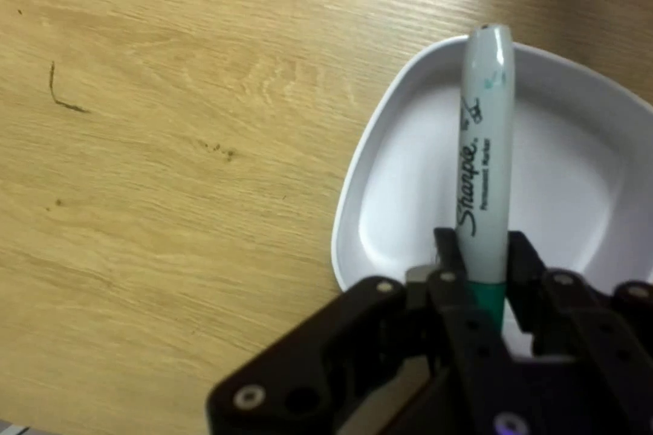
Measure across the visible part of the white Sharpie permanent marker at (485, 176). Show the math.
Real size ≈ 1.8 cm
Endpoints: (457, 175), (511, 177)
Size in the image = √((511 - 457)² + (177 - 175)²) = 54 px
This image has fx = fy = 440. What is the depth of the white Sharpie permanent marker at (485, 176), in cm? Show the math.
Depth = focal length · real size / size in the image = 440 · 1.8 / 54 = 14.7 cm
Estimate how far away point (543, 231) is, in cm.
31.1
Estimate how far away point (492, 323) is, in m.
0.10
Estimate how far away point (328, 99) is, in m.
0.30
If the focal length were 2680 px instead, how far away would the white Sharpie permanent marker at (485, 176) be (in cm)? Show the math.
Depth = focal length · real size / size in the image = 2680 · 1.8 / 54 = 89.3 cm
